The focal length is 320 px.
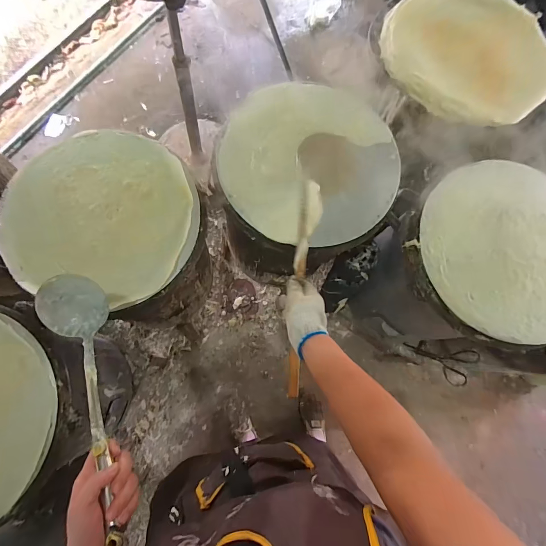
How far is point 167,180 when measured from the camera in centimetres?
65.5

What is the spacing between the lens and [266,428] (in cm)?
132.0

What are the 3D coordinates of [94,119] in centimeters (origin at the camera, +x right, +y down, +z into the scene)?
(-94.4, -80.3, 166.1)

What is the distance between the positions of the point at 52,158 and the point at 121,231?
22.4cm

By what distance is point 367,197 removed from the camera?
0.72m

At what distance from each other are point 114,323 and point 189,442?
0.59 meters

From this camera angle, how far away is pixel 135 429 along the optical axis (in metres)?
1.24

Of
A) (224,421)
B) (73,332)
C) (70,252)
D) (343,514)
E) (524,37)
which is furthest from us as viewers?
(224,421)

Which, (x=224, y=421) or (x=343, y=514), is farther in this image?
(x=224, y=421)

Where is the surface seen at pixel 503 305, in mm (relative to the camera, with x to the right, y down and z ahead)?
(461, 69, 691)

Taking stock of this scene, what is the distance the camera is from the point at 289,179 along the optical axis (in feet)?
2.27

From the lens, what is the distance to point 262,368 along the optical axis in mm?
1383

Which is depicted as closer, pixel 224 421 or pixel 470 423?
pixel 224 421

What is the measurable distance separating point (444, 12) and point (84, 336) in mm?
1098

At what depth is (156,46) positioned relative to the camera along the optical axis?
1.85 meters

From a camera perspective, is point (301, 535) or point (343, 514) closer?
point (301, 535)

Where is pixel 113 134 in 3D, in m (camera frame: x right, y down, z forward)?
(-0.345, -0.295, 0.681)

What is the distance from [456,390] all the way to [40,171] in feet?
5.54

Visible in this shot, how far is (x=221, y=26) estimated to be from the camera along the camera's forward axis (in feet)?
6.25

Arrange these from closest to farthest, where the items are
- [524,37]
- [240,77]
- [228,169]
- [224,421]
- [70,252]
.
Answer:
1. [70,252]
2. [228,169]
3. [524,37]
4. [224,421]
5. [240,77]

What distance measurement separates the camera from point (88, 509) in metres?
0.33

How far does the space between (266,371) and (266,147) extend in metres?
0.98

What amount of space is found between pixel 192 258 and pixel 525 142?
624 mm
